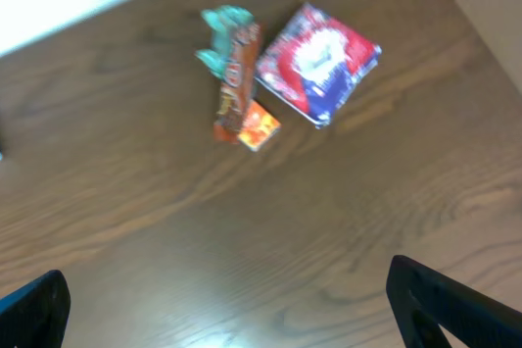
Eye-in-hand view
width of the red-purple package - 0.124 m.
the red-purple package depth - 0.419 m.
